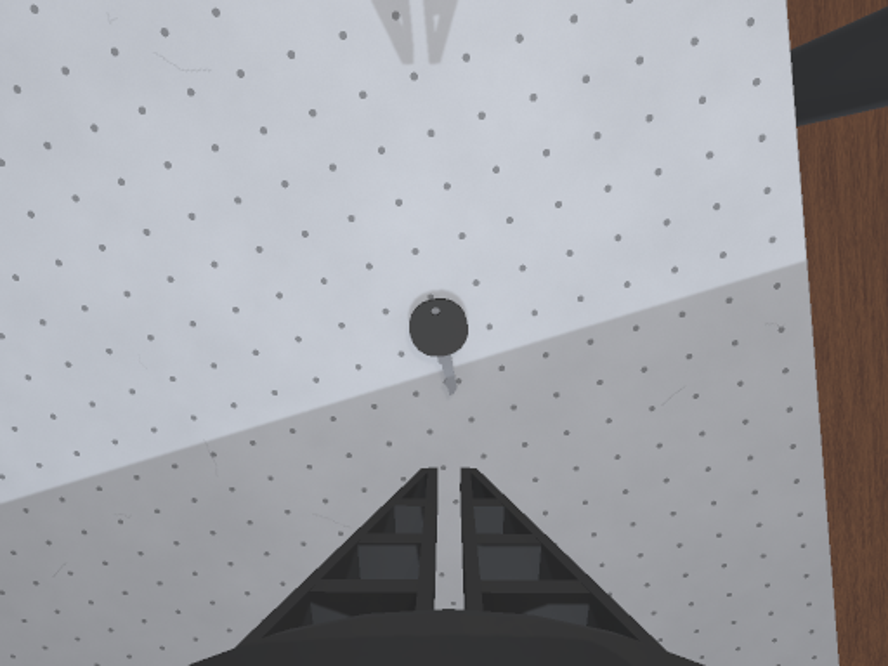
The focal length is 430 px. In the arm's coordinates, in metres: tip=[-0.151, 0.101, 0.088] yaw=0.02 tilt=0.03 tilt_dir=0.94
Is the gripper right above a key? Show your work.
Key: pixel (439, 333)
Spot straight below the gripper: (445, 356)
Gap right in the picture ≈ -0.003 m
Gap up in the picture ≈ 0.011 m
Picture right, in the arm's axes = (cos(yaw), sin(yaw)) = (cos(0.02), sin(0.02)) = (1.000, 0.020)
Picture up, in the arm's axes = (-sin(yaw), cos(yaw)) = (-0.020, 1.000)
Move = gap right · picture right + gap up · picture up = -0.003 · (1.000, 0.020) + 0.011 · (-0.020, 1.000) = (-0.003, 0.011) m
Target = tip + move = (-0.151, 0.101) + (-0.003, 0.011) = (-0.154, 0.112) m
Distance to move = √((-0.003)² + 0.011²) = 0.011 m
Lined up (within 0.02 m)? 0.011 < 0.02, so yes
